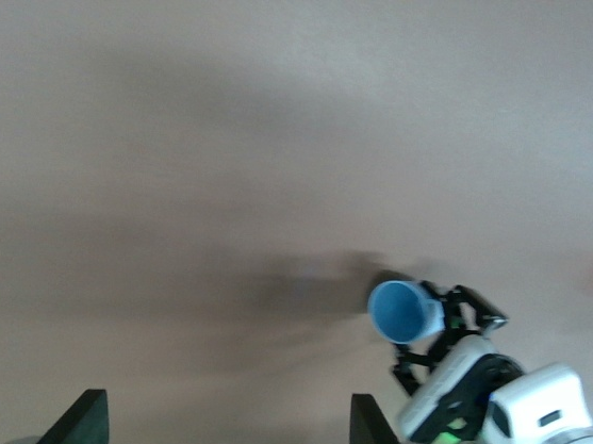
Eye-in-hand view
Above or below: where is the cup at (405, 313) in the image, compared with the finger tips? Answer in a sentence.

In the image, the cup at (405, 313) is above the finger tips.

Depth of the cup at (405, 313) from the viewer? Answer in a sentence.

The photo places the cup at (405, 313) at a depth of 52.2 centimeters.

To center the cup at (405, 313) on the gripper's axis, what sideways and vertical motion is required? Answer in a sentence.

To line the gripper up with the cup at (405, 313) in its own frame, it should move 19.9 centimeters to the right and 3.7 centimeters down.

